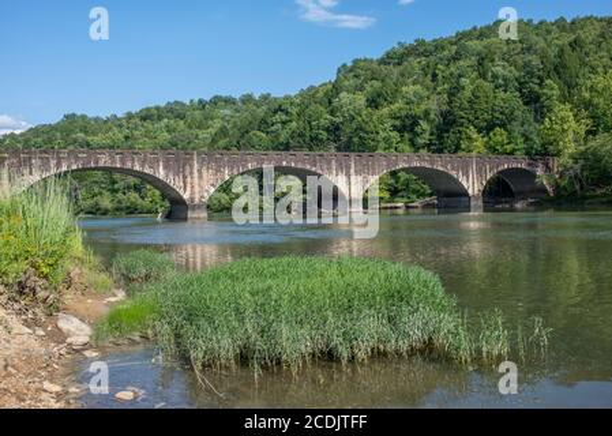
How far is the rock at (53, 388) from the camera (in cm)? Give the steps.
Edge pixels: (42, 384), (62, 390)
Actual size ≈ 36.3 cm
Size in pixels = √((62 - 42)² + (390 - 384)²) = 21 px
Focal length ≈ 710 px
Depth = focal length × actual size / size in pixels = 710 × 36.3 / 21 = 1227.3 cm
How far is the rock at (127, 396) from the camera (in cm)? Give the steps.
Edge pixels: (114, 396), (137, 394)
Actual size ≈ 39.0 cm
Size in pixels = √((137 - 114)² + (396 - 394)²) = 23 px
Depth = focal length × actual size / size in pixels = 710 × 39.0 / 23 = 1203.9 cm
